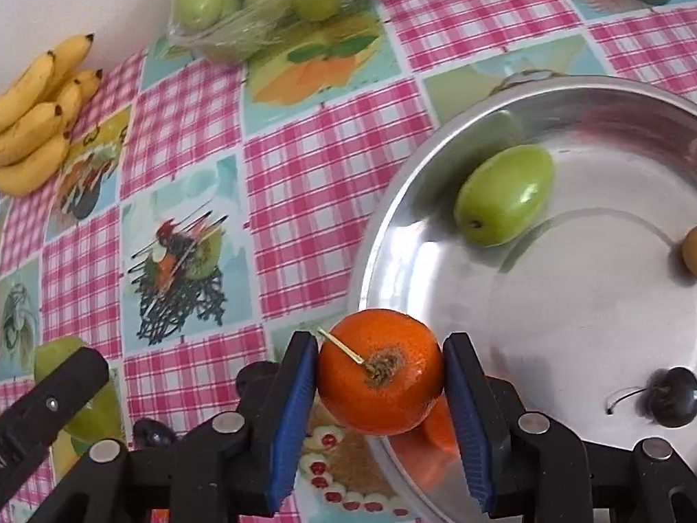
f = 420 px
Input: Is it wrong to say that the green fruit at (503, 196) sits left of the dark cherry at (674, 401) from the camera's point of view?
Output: No.
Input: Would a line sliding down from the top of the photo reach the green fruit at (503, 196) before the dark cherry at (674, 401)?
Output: Yes.
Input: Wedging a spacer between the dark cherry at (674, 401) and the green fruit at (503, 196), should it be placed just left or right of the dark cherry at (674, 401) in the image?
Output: Left.
